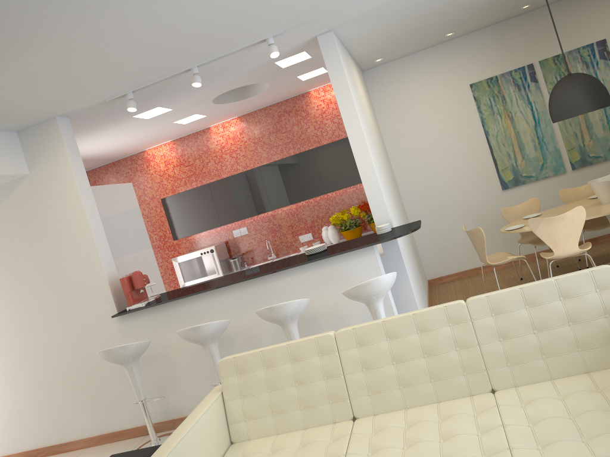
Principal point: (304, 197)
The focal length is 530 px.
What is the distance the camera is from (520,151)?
23.1 ft

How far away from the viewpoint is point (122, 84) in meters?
4.72

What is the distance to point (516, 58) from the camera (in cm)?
699

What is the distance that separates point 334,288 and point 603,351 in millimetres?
2256

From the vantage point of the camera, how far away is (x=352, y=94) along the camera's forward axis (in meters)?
5.07

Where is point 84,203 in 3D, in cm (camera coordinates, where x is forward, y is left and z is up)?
(508, 212, -6)

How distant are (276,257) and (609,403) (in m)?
5.82

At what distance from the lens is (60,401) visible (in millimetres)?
5285

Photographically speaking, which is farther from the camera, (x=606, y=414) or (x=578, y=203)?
(x=578, y=203)

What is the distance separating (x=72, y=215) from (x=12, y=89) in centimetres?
146

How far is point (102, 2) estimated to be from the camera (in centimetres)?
311

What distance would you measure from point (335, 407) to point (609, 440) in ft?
4.67

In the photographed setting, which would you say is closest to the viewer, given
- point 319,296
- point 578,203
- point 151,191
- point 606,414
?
point 606,414

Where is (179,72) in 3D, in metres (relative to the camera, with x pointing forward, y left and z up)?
(4.90, 1.16, 1.16)

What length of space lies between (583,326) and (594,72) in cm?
514

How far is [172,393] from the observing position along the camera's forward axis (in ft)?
16.4

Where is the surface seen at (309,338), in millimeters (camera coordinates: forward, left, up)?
(3178, -27, -854)

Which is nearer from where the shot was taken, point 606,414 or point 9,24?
point 606,414

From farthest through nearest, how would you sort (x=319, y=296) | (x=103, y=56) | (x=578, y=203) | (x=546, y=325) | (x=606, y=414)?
(x=578, y=203), (x=319, y=296), (x=103, y=56), (x=546, y=325), (x=606, y=414)

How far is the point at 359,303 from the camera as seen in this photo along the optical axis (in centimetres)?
453

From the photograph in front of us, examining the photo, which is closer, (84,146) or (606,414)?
(606,414)

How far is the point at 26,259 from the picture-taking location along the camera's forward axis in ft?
17.2

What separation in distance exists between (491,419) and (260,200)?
5328 millimetres
